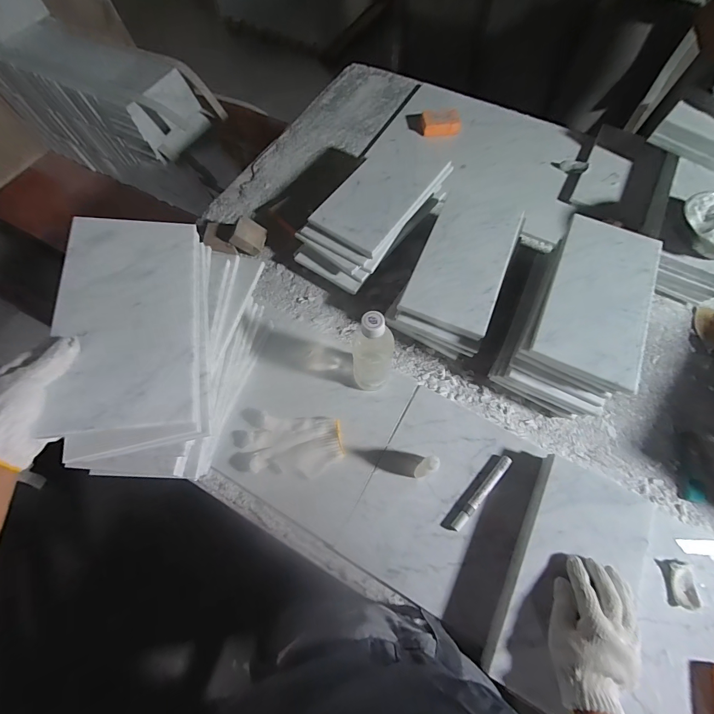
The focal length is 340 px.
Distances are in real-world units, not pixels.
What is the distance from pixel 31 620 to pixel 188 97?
2022 millimetres

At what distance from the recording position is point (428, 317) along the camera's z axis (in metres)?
0.581

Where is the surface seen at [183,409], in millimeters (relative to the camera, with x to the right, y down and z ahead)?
(-201, 61, 397)

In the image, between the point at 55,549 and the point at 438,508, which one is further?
the point at 55,549

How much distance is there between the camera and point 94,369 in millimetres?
396

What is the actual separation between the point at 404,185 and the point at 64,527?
5.484 feet

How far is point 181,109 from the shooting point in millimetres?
1340

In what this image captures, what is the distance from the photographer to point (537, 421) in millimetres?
607

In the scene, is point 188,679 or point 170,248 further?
point 188,679

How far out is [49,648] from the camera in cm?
121.8

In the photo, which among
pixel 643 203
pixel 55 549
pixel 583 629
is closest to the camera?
pixel 583 629

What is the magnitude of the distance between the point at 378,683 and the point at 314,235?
25.76 inches

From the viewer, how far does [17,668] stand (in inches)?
45.09

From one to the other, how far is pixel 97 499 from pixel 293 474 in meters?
1.087

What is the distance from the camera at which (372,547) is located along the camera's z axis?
0.522 m

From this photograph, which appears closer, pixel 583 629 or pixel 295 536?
pixel 583 629

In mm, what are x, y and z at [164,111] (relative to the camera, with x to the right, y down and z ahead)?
(-711, -908, 1265)

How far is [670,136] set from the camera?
0.773 metres

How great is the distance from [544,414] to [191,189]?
1.561 metres

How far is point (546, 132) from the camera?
35.80 inches

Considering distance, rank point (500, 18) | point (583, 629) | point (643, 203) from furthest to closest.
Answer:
point (500, 18)
point (643, 203)
point (583, 629)

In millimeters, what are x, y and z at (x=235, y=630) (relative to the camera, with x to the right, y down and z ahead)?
(-445, 1005, 1257)

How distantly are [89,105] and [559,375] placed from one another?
182.8 cm
